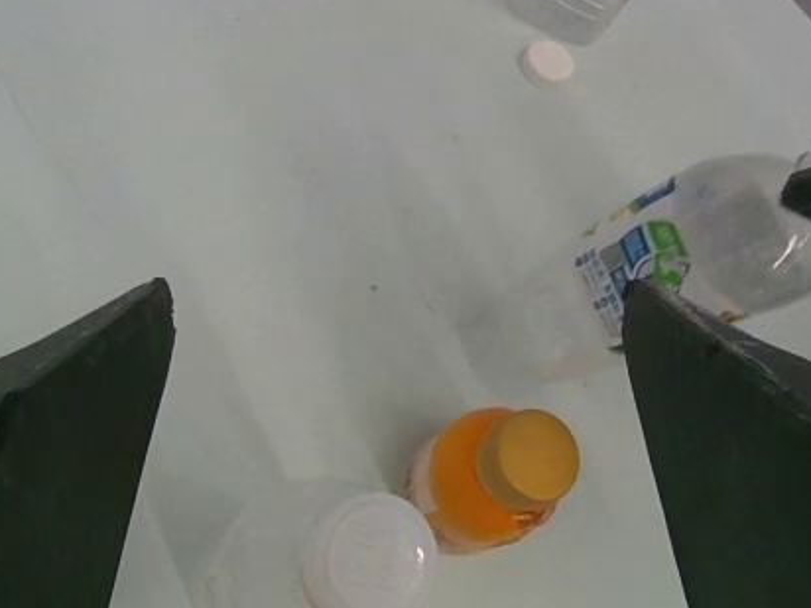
> How far to the left or right of where the gripper is pointing is the white cap located at (369,563)?
0.7 centimetres left
> How far in front of the end effector tip, along its axis, is the orange-brown cap located at (530,459)?
about 4.3 centimetres
> What direction, left or right, puts the gripper in line with the orange-brown cap located at (530,459)?
right
> How far is the white cap located at (369,563) from me, looking through this camera?
about 19.5 centimetres
